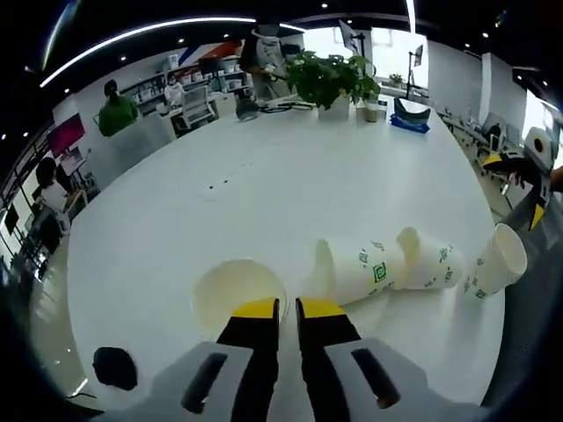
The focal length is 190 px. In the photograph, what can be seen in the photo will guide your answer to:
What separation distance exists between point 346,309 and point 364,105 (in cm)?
75.1

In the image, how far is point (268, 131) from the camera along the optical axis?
608 millimetres

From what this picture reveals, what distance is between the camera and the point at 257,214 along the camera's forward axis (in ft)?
0.982

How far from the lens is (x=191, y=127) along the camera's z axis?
7.543 feet

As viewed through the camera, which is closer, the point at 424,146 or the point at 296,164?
the point at 296,164

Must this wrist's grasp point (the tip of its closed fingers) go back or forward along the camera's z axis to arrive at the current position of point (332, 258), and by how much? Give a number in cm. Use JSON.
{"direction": "forward", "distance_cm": 2.8}

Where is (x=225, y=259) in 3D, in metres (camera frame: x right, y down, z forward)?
(-0.082, 0.067, 0.238)

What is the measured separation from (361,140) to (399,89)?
3597 millimetres

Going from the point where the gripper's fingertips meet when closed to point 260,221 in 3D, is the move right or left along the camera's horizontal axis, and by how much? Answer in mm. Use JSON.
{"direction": "left", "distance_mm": 36}

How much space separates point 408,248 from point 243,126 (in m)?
0.749

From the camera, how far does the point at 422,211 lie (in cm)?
26.4

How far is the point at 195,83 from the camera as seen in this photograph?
368.4cm

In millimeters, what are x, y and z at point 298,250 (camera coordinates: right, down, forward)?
(17, 52, 240)

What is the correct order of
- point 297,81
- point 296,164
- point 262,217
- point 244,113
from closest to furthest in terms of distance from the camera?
point 262,217
point 296,164
point 297,81
point 244,113

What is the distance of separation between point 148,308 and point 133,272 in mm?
87

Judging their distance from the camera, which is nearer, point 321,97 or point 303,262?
point 303,262

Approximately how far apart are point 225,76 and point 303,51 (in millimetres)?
5160

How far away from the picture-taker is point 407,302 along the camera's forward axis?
162 millimetres

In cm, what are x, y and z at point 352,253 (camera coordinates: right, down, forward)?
(5.9, 3.8, 15.4)

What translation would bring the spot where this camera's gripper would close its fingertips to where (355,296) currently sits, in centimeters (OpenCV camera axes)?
(6.7, 2.8, 2.4)

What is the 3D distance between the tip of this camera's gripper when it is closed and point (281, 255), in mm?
112

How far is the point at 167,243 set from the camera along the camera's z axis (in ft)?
0.878

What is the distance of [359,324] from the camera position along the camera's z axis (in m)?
0.158

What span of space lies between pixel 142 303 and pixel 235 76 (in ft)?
19.793

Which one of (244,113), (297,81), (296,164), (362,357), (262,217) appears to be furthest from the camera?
(244,113)

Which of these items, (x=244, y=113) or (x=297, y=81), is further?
(x=244, y=113)

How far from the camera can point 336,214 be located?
281 millimetres
